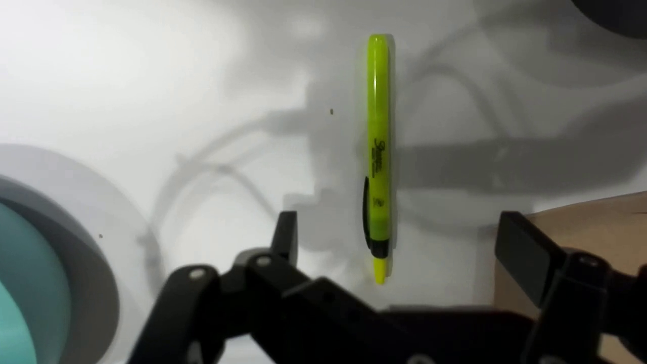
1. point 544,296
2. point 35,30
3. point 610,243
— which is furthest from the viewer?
point 610,243

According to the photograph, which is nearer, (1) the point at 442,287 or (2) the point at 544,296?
(2) the point at 544,296

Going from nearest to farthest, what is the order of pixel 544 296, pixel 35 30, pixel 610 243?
pixel 544 296
pixel 35 30
pixel 610 243

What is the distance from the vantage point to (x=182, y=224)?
0.245 m

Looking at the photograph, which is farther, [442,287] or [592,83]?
[442,287]

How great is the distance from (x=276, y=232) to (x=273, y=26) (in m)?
0.129

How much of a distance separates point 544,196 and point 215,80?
22.0 cm

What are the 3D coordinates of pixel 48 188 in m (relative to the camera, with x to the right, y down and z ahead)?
(-0.176, 0.003, 0.236)

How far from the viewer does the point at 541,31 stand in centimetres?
21.1

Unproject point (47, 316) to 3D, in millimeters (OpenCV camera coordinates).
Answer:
(-153, 73, 204)

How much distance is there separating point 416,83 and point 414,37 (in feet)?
0.084

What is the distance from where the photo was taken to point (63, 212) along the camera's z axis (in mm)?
241

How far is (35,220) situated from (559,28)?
1.124 ft

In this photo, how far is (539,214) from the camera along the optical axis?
9.63 inches

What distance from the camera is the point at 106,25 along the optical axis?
0.207m

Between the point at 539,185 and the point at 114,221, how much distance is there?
277 mm

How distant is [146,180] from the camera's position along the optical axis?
0.235 meters

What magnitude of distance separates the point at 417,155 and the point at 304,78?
8.4 centimetres

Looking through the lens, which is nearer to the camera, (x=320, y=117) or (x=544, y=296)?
(x=544, y=296)

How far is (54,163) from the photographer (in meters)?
0.231

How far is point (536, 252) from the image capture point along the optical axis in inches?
5.10

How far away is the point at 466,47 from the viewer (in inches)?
8.39

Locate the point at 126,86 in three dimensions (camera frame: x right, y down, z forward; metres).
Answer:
(-0.116, -0.057, 0.217)
